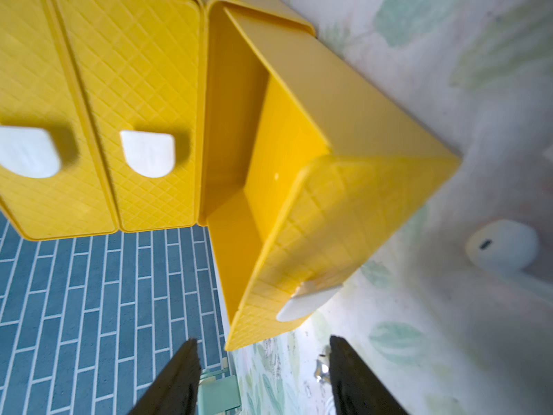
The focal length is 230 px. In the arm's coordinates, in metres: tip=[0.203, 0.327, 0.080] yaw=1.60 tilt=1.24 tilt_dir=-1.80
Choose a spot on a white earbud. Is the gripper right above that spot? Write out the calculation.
White earbud: pixel (500, 247)
Spot straight below the gripper: (391, 312)
Offset right in the picture ≈ 0.035 m
Offset up in the picture ≈ 0.044 m
Picture right, in the arm's axes = (cos(yaw), sin(yaw)) = (cos(1.60), sin(1.60)) = (-0.029, 1.000)
Picture up, in the arm's axes = (-sin(yaw), cos(yaw)) = (-1.000, -0.029)
Move = offset right * picture right + offset up * picture up = 0.035 * (-0.029, 1.000) + 0.044 * (-1.000, -0.029) = (-0.045, 0.034) m
Target = tip + move = (0.203, 0.327) + (-0.045, 0.034) = (0.158, 0.361) m
Distance to move = sqrt((-0.045)^2 + 0.034^2) = 0.056 m
Lined up (within 0.02 m)? 0.056 >= 0.02, so no
